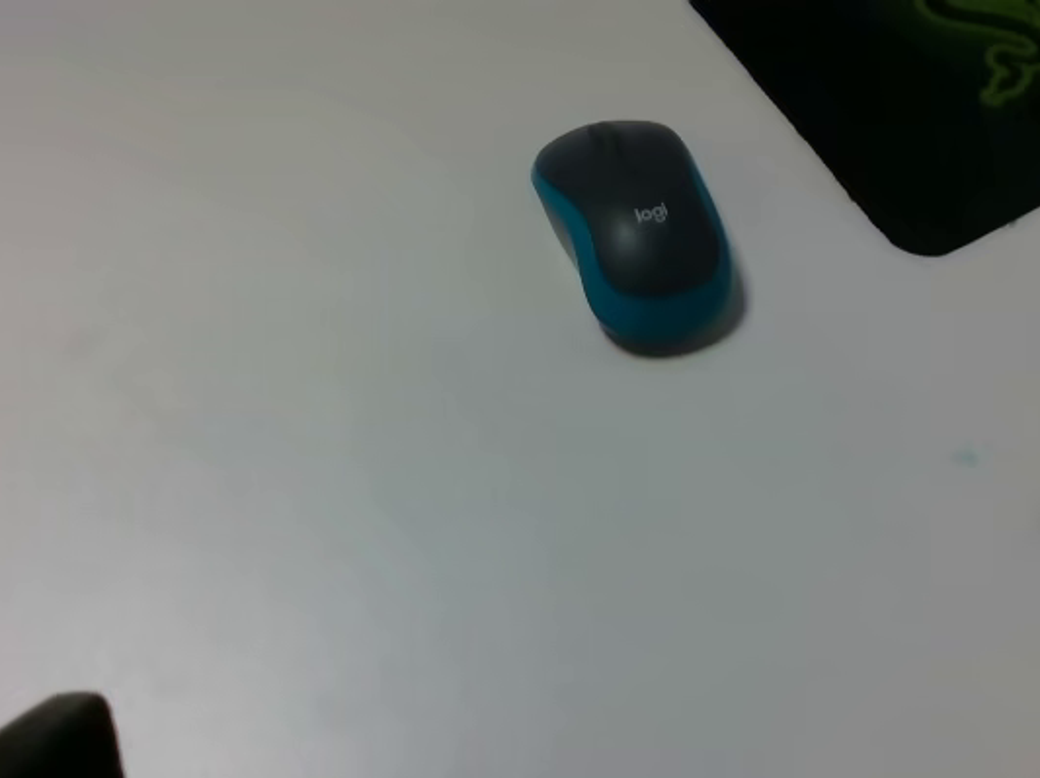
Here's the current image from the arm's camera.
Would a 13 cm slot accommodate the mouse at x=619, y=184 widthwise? yes
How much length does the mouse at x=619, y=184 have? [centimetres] 9.2 cm
